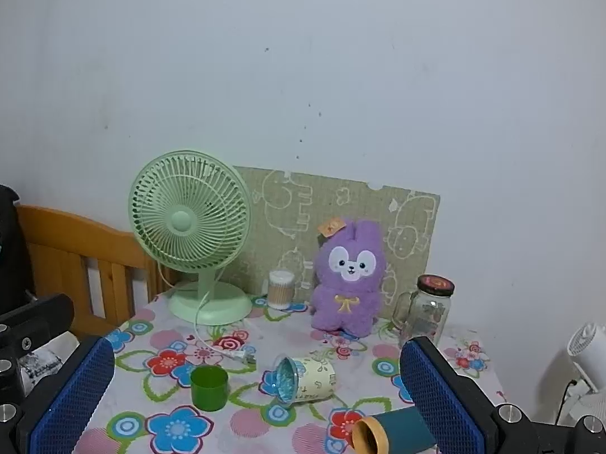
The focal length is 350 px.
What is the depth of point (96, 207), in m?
0.856
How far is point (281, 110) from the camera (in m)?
0.675
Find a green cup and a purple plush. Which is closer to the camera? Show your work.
Green cup: at (207, 379), depth: about 45.0 cm
Purple plush: at (350, 262), depth: about 63.5 cm
Comparison: 45.0 < 63.5
Closer to the camera: green cup
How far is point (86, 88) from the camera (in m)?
0.782
